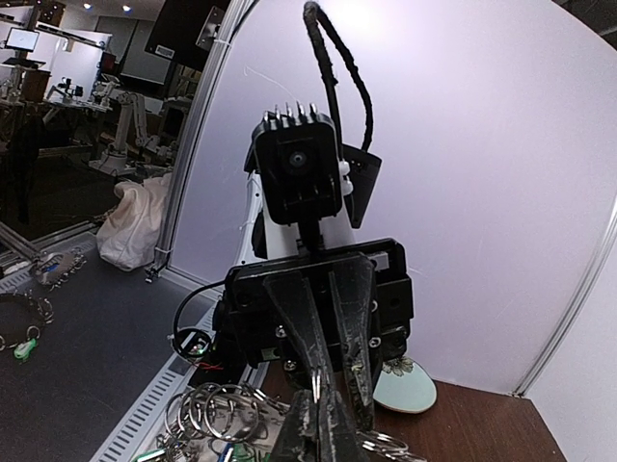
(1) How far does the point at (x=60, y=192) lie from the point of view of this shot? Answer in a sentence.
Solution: From where the picture was taken, the point at (x=60, y=192) is about 2434 millimeters away.
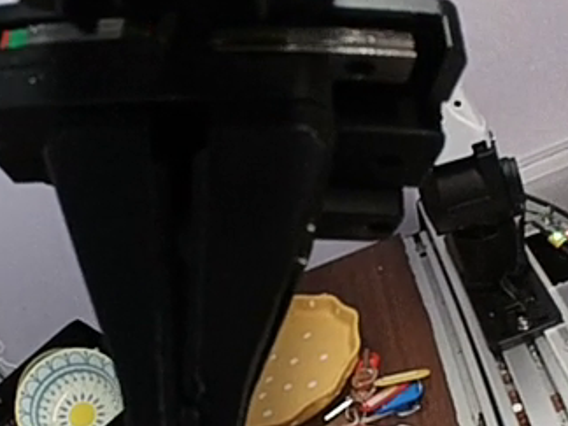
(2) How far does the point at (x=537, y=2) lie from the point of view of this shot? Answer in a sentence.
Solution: From where the picture was taken, the point at (x=537, y=2) is about 640 millimeters away.
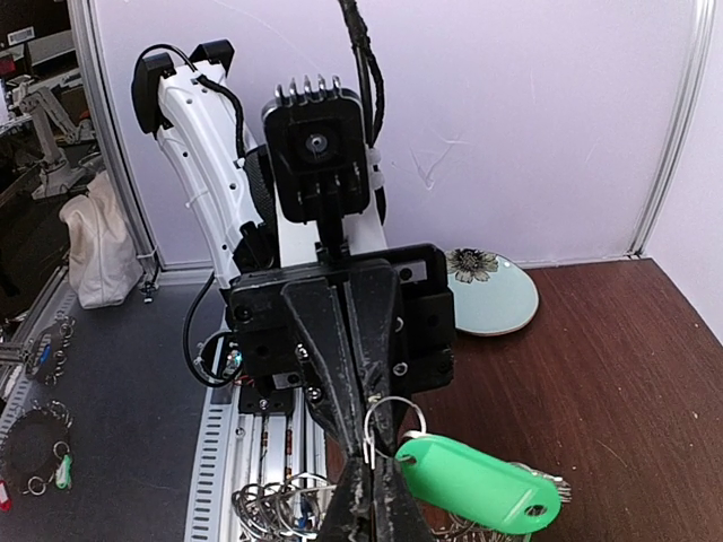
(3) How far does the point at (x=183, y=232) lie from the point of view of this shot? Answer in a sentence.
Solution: From where the picture was taken, the point at (x=183, y=232) is about 618 millimeters away.
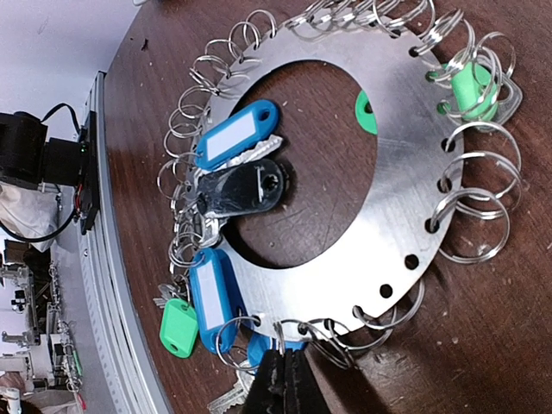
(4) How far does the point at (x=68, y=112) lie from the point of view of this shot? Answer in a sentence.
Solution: From where the picture was taken, the point at (x=68, y=112) is about 460 millimeters away.
